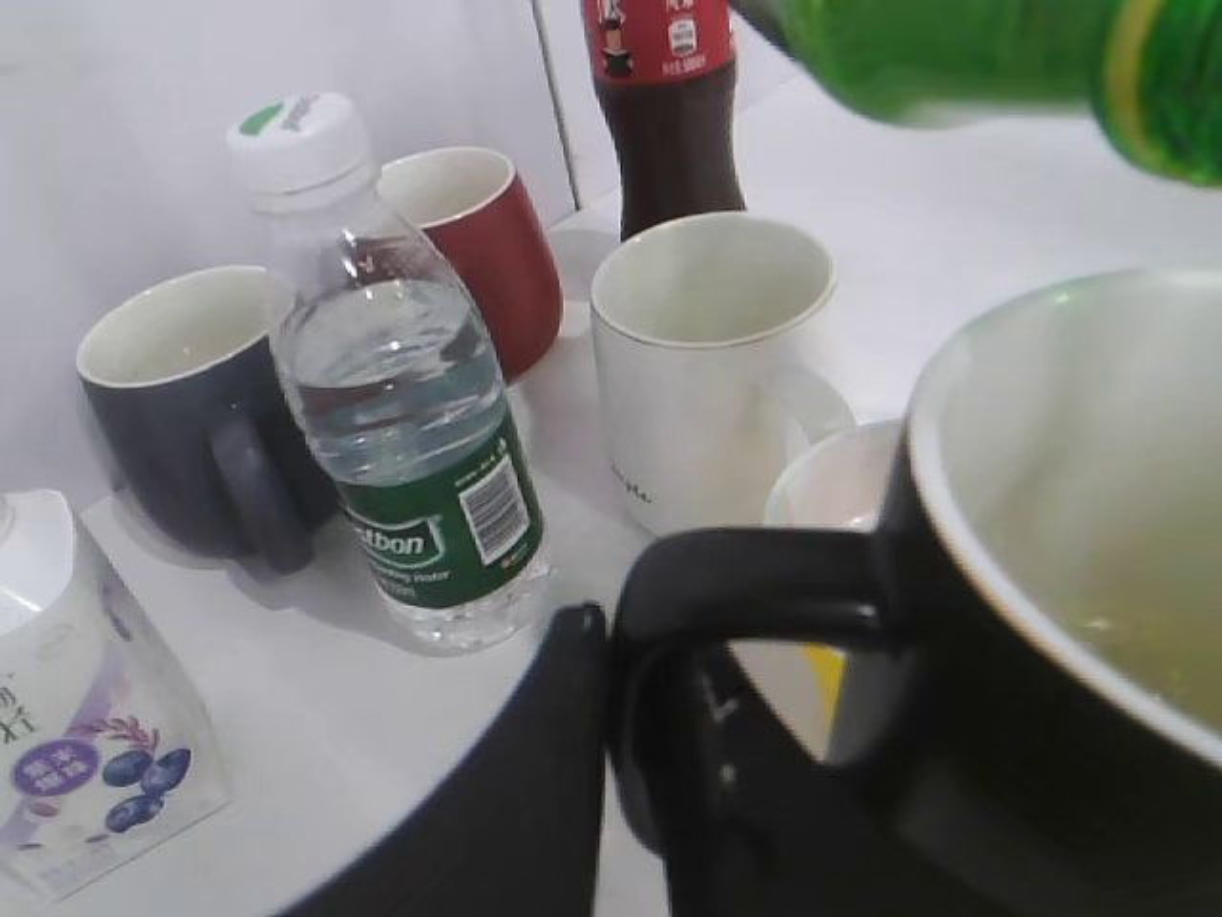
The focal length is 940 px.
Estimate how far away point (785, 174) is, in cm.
55.1
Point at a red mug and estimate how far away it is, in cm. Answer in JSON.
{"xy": [476, 228], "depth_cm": 39.1}
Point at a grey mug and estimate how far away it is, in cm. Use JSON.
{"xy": [180, 411], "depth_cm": 31.7}
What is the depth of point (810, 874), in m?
0.065
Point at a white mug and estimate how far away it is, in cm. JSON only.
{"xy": [707, 363], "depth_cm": 27.8}
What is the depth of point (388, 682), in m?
0.307
